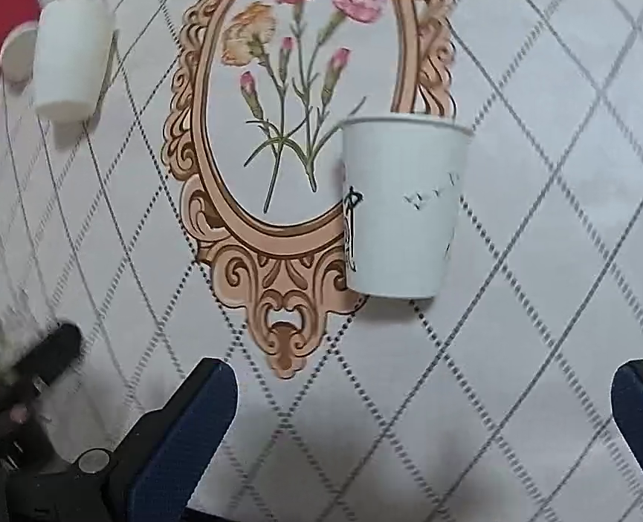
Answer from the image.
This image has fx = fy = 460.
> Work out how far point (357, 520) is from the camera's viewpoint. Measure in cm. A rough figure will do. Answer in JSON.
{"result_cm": 26}
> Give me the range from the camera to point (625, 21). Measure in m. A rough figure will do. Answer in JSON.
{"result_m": 0.20}
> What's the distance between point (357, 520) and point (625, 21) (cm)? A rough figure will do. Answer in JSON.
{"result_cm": 35}
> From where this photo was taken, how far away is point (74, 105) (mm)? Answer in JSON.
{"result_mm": 302}
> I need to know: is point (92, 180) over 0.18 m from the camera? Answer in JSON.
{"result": true}
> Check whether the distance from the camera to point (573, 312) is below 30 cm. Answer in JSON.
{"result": true}
